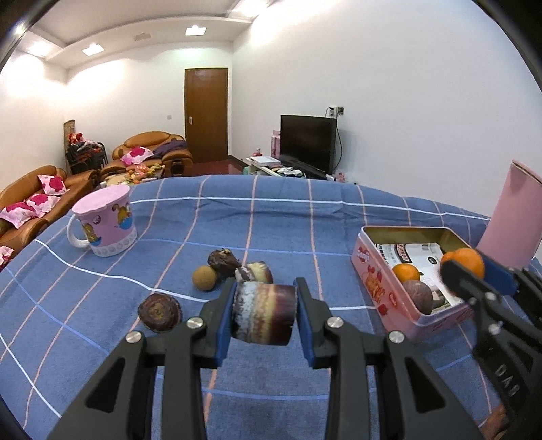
| measured depth of the blue checked counter at pixel [277, 223] | 0.309 m. |
| the point at [325, 241] z distance from camera | 0.291 m. |
| closer to viewer the point at [152, 218] vs the point at [251, 90] | The point at [152, 218]. |
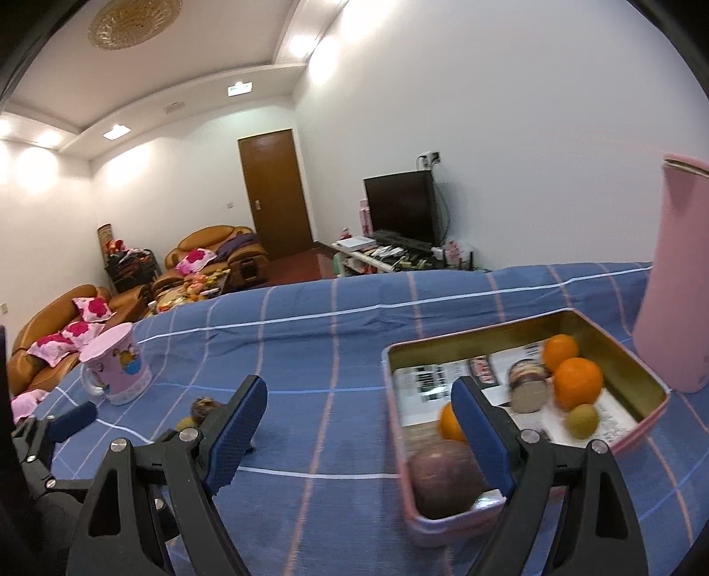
| measured depth of the dark purple fruit at pixel [445, 478] | 0.105 m. |
| the point at [272, 150] z distance from camera | 3.683 m. |
| closer to viewer the point at [285, 209] vs the point at [469, 163] | The point at [469, 163]. |
